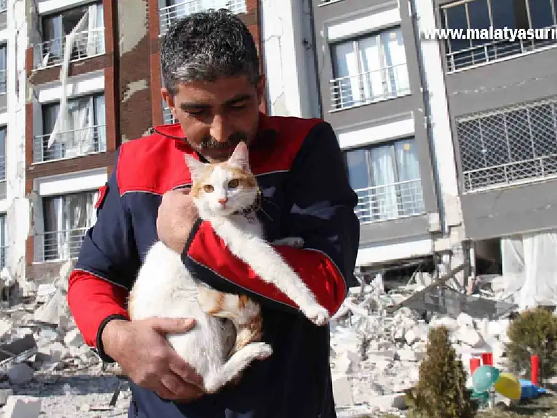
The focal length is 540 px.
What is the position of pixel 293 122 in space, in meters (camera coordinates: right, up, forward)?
(0.05, 0.33, 2.02)

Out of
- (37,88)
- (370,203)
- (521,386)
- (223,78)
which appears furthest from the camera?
(37,88)

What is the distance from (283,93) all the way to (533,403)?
1217cm

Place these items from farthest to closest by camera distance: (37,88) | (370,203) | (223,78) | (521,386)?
(37,88)
(370,203)
(521,386)
(223,78)

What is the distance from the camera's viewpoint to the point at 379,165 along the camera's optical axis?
17019 millimetres

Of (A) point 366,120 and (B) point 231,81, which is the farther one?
(A) point 366,120

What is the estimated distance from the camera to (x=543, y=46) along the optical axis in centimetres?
1538

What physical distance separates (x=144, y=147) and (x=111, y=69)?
20.0 meters

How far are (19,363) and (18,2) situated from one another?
17533 mm

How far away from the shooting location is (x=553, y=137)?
14.8m

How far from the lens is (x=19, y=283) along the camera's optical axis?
1932cm

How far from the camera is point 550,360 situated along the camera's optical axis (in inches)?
365

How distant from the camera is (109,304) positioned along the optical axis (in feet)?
6.17

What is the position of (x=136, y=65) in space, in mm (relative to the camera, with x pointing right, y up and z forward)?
(-5432, 5505, 20568)

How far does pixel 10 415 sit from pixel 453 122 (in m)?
13.7

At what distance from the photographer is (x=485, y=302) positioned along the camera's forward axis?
511 inches

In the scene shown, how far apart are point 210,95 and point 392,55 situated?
16.6 m

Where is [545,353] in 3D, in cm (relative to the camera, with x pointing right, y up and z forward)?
(451, -244, 917)

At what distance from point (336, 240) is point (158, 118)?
18.9 m

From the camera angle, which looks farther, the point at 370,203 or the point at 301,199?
the point at 370,203

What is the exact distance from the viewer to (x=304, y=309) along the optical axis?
5.66 ft

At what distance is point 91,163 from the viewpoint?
2032 cm
